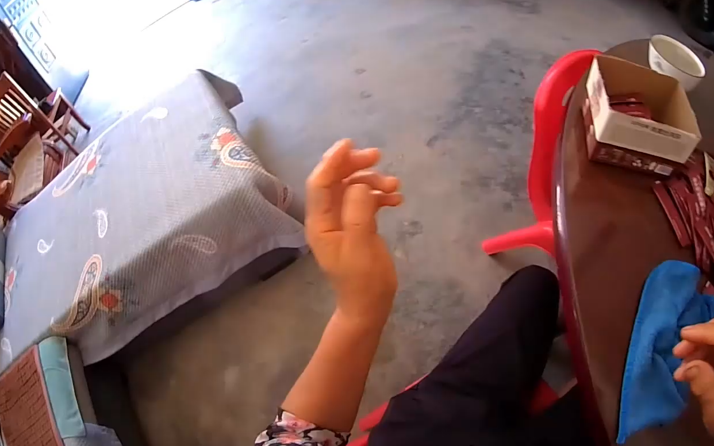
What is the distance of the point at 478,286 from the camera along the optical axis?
0.949m

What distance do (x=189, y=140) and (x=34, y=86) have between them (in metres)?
1.996

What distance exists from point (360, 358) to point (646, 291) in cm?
36.5

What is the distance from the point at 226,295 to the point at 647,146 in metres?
1.248

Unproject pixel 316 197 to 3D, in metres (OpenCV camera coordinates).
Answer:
(-0.030, -0.019, 0.258)

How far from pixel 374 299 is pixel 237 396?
0.933 m

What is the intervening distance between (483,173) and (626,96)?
2.419ft

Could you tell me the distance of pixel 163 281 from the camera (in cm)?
88.7

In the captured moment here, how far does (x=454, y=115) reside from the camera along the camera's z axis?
1311 millimetres

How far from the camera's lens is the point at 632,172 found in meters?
0.411

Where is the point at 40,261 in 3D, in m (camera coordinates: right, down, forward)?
(-1.202, 0.179, 0.927)

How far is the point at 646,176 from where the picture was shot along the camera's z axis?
397 mm

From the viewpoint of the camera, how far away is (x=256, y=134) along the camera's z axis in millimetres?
1418

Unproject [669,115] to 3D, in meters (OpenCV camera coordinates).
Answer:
(0.526, -0.165, 0.389)

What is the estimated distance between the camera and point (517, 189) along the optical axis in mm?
1099

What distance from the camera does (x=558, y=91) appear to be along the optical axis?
558 mm

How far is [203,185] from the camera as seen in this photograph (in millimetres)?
851
